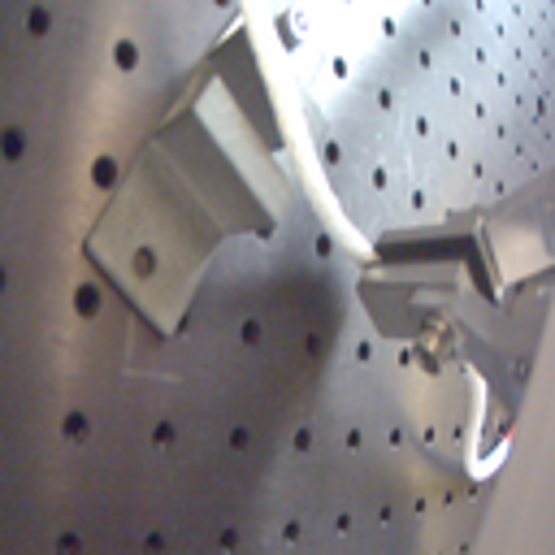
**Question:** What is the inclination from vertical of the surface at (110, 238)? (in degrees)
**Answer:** 89

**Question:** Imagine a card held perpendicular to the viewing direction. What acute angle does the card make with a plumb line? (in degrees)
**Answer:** 54

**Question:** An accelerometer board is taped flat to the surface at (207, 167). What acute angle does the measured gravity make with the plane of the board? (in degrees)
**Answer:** 1

